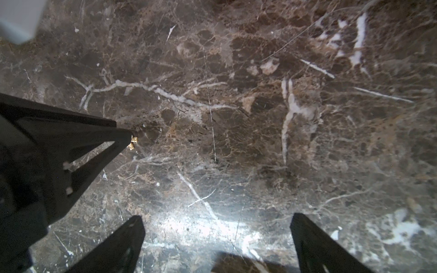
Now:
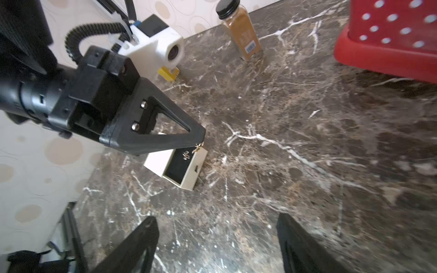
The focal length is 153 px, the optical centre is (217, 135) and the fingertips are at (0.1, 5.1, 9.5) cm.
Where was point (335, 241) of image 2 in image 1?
[214, 168]
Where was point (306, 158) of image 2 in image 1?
[174, 93]
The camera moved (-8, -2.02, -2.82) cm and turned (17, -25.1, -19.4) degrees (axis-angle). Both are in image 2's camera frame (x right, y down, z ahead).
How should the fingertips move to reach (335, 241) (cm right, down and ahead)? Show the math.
Match in image 1: (214, 168)
Lens distortion: small
Without the rotation = (214, 168) rotated by (-17, 25.1, 19.4) degrees = (265, 234)
Parallax in x = 265 - 335 = -70 px
Pixels from centre = 265 - 217 = 48 px
Depth = (focal length · move right - pixels from centre · move ahead) / parallax = (153 · (-8) - 48 · (-2.82)) / (-70) = (-1224 - (-135.36)) / (-70) = -1088.64 / (-70) = 15.6 cm
Right of the camera ≈ 12.1 cm
Down from the camera ≈ 10.0 cm
From the fingertips = (right, down, depth) - fingertips = (12.1, 10.0, 15.6) - (0.1, 5.1, 9.5) = (12.0, 4.9, 6.1) cm
Between the fingers? no
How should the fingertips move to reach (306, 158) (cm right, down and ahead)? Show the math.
Match in image 1: (174, 93)
Lens distortion: small
Without the rotation = (174, 93) rotated by (-17, 25.1, 19.4) degrees = (250, 139)
Parallax in x = 250 - 306 = -56 px
Pixels from centre = 250 - 217 = 33 px
Depth = (focal length · move right - pixels from centre · move ahead) / parallax = (153 · (-8) - 33 · (-2.82)) / (-56) = (-1224 - (-93.06)) / (-56) = -1130.94 / (-56) = 20.2 cm
Right of the camera ≈ 11.7 cm
Down from the camera ≈ 2.8 cm
From the fingertips = (right, down, depth) - fingertips = (11.7, 2.8, 20.2) - (0.1, 5.1, 9.5) = (11.6, -2.3, 10.7) cm
Between the fingers? no
